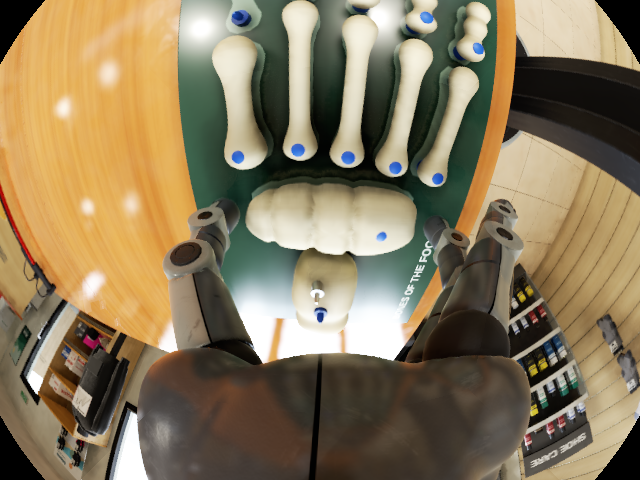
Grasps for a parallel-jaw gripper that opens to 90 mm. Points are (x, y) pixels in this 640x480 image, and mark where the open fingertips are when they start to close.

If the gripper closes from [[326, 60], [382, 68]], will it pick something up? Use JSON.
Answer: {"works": true}

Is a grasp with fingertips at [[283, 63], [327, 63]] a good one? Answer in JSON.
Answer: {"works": false, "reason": "misses"}

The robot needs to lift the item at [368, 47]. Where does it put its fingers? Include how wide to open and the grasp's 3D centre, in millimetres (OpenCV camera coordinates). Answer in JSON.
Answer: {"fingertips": [[325, 88], [379, 95]], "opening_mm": 35, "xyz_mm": [21, -94, 116]}

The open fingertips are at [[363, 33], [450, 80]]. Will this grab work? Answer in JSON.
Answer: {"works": false, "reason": "blocked"}

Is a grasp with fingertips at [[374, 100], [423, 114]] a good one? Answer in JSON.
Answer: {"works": true}

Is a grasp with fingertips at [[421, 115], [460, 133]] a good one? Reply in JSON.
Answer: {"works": true}

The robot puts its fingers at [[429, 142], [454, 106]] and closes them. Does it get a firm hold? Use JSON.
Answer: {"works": false, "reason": "too_narrow"}

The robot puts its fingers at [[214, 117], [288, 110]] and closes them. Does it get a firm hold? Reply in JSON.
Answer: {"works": true}

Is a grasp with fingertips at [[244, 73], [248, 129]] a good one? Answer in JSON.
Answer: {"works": false, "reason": "too_narrow"}

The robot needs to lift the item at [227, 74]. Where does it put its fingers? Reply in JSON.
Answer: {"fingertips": [[220, 106], [274, 97]]}

